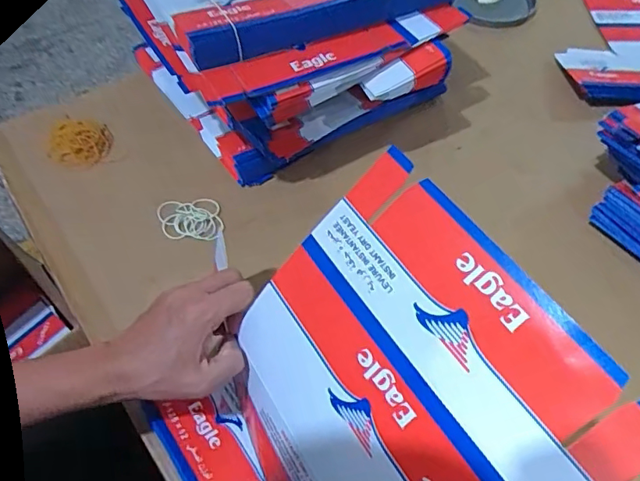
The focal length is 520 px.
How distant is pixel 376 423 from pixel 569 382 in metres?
0.120

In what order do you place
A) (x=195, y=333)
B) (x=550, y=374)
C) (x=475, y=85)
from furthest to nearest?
(x=475, y=85) > (x=195, y=333) > (x=550, y=374)

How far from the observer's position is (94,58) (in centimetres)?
224.4

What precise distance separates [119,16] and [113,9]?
0.067 m

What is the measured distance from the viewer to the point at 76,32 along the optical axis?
7.344 feet

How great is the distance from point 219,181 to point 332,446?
0.417 meters

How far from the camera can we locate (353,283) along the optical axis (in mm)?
362

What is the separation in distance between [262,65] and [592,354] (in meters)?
0.436

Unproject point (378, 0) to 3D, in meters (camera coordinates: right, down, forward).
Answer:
(0.069, -0.281, 0.612)

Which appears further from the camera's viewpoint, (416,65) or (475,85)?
(475,85)

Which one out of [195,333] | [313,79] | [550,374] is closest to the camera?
[550,374]

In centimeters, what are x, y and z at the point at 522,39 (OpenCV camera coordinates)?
(35.6, -35.4, 91.9)

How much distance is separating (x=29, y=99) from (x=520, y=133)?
6.498 feet

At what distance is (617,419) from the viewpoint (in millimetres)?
269

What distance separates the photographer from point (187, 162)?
28.48 inches

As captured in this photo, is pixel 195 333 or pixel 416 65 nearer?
pixel 195 333

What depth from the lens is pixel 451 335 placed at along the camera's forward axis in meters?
0.319

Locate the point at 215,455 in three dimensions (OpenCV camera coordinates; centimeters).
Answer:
(-9.2, 18.9, 46.0)

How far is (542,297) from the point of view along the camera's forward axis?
0.302 m

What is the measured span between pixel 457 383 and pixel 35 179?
613 millimetres

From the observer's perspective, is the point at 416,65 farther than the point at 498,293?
Yes

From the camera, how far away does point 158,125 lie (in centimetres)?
75.8

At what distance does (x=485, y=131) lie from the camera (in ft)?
2.483
